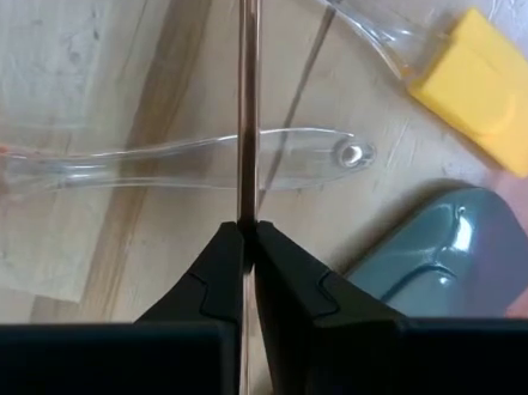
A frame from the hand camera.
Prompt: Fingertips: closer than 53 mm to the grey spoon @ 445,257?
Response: No

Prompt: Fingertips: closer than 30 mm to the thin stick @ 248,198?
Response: Yes

